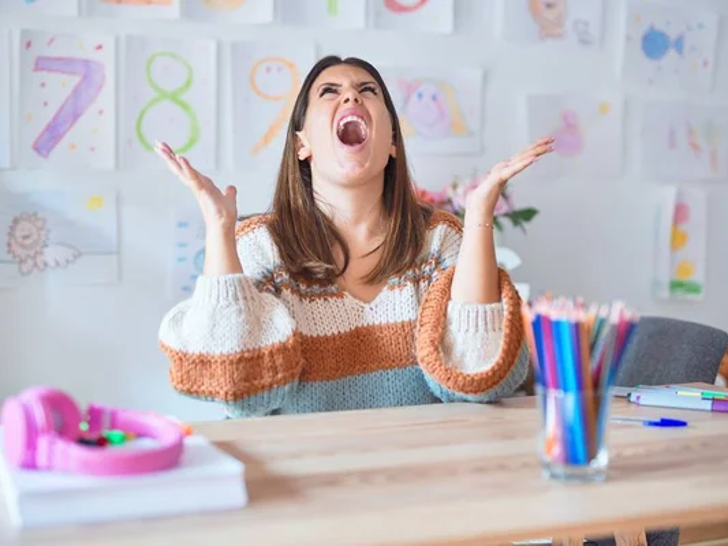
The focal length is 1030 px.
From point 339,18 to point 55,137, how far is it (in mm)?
729

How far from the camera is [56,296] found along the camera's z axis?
87.6 inches

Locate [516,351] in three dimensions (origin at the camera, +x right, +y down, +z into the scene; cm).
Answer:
(19, 10, 127)

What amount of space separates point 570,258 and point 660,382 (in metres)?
0.97

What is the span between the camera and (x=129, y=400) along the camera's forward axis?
2309 mm

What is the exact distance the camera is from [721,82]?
298 cm

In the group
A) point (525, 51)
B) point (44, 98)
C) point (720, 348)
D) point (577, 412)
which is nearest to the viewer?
point (577, 412)

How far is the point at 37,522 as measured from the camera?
72 centimetres

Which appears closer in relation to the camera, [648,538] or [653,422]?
[653,422]

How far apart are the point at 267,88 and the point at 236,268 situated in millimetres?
1219

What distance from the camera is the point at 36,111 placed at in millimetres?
2189

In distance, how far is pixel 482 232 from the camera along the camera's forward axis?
1.31 meters

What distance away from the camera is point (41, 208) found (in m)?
2.19

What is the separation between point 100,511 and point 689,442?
0.59 meters

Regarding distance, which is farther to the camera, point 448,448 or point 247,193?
point 247,193

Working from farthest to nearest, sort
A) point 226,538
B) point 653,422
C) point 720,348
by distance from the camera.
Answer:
1. point 720,348
2. point 653,422
3. point 226,538

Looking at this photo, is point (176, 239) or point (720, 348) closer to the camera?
point (720, 348)

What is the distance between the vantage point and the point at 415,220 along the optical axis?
1498mm

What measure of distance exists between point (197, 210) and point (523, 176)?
0.89 meters

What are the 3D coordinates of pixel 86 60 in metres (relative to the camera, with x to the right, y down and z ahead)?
(-0.60, -0.46, 2.22)

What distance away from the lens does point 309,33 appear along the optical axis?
2425 mm

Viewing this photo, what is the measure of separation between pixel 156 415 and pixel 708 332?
45.6 inches

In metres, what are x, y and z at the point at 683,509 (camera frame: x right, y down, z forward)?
(0.25, 0.18, 0.80)
